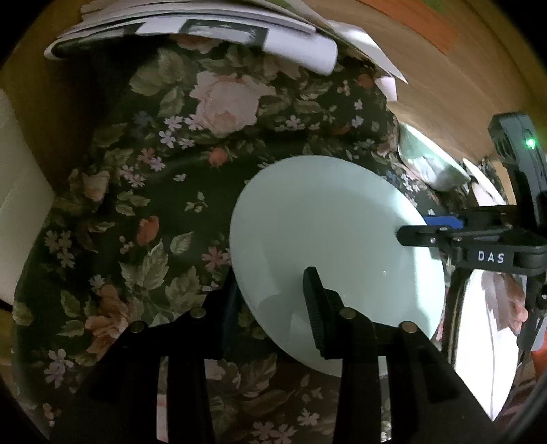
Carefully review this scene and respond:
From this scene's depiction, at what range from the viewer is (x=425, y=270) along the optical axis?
146 mm

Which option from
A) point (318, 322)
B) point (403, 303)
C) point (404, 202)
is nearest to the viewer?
point (318, 322)

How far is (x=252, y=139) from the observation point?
0.18 meters

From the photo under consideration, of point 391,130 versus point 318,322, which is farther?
point 391,130

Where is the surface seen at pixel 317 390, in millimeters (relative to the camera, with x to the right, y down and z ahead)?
(26, 99, 90)

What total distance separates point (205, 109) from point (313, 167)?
104mm

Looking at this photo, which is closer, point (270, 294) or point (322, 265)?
point (270, 294)

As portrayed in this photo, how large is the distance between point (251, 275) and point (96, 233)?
0.365ft

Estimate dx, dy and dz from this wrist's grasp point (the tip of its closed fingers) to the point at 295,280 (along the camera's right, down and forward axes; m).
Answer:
(0.015, 0.004, -0.001)

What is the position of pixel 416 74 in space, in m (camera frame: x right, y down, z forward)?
(0.232, -0.234, 0.215)

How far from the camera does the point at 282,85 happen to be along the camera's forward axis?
13.5cm

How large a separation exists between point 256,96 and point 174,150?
80 millimetres

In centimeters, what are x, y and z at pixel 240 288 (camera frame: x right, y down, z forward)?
(-1.7, 3.6, 10.6)

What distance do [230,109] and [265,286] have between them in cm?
12.6

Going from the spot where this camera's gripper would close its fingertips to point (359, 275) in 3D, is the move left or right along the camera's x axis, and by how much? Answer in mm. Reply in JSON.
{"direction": "right", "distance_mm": 64}

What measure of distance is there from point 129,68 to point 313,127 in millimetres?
166

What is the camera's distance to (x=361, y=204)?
7.19 inches

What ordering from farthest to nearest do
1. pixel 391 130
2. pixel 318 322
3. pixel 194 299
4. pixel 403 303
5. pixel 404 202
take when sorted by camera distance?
pixel 391 130 → pixel 404 202 → pixel 403 303 → pixel 194 299 → pixel 318 322

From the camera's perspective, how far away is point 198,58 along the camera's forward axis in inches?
4.07

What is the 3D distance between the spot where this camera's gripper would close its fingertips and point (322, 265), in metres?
0.04

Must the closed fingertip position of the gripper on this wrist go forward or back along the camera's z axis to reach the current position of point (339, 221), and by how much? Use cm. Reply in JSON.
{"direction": "forward", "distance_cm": 3.7}

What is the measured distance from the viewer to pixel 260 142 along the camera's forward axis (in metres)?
0.19

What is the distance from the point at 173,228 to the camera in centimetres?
13.3

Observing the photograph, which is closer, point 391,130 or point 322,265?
point 322,265

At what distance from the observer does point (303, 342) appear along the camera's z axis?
0.10 m

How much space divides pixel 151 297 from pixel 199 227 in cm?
5.8

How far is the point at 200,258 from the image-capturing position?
0.13 m
